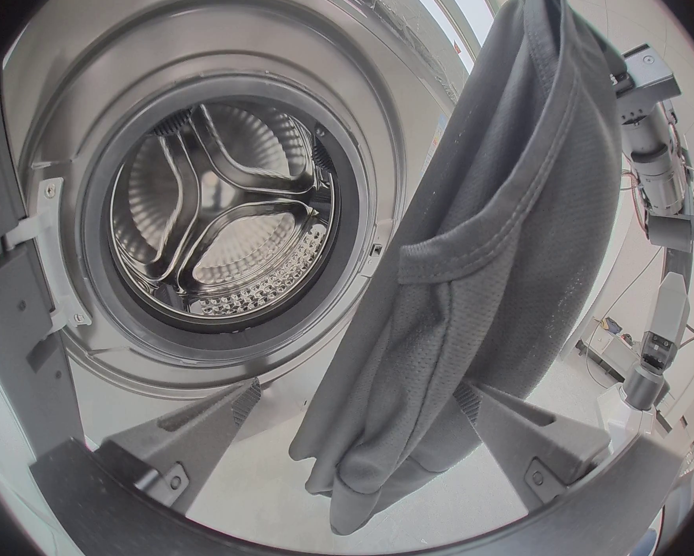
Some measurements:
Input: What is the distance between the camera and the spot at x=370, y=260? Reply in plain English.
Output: The depth of the spot at x=370, y=260 is 330 mm.
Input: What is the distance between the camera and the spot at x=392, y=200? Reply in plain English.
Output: The depth of the spot at x=392, y=200 is 285 mm.
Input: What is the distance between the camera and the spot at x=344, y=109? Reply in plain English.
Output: The depth of the spot at x=344, y=109 is 172 mm.
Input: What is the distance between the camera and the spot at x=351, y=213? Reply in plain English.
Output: The depth of the spot at x=351, y=213 is 266 mm.
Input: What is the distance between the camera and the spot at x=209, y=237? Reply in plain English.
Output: The depth of the spot at x=209, y=237 is 397 mm.
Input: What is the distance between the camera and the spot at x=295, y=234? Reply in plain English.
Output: The depth of the spot at x=295, y=234 is 558 mm.
